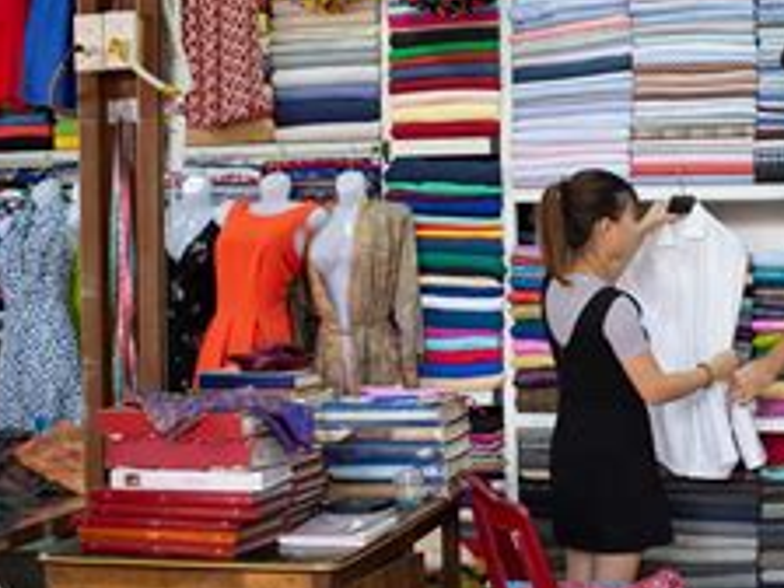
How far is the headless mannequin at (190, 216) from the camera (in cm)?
514.8
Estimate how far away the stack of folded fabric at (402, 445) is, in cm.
339.8
